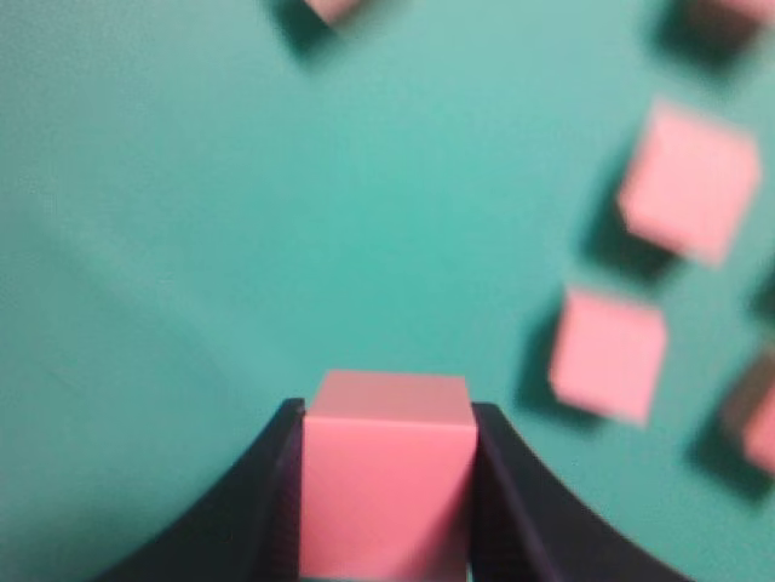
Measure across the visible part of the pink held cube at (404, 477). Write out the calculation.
True size ≈ 2.8 cm
Edge pixels: (302, 473), (466, 481)
Size in the image = √((466 − 302)² + (481 − 473)²) = 164 px
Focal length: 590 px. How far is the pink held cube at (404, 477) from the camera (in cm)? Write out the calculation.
Depth = focal length × true size ÷ size in the image = 590 × 2.8 ÷ 164 = 10.1 cm
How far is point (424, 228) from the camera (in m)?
0.225
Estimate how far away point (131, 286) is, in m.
0.260
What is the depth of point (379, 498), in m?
0.104
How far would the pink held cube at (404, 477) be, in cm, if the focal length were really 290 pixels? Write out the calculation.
Depth = focal length × true size ÷ size in the image = 290 × 2.8 ÷ 164 = 5.0 cm
